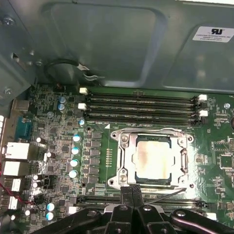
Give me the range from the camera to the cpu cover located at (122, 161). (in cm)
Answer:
Approx. 22.6cm.
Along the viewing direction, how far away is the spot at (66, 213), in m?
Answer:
Approx. 0.214m.
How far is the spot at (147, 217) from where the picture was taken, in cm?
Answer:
Approx. 10.2cm.
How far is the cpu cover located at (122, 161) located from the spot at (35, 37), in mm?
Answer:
Approx. 155mm.
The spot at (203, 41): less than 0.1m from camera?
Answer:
No.
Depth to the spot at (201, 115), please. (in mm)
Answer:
Approx. 230mm.
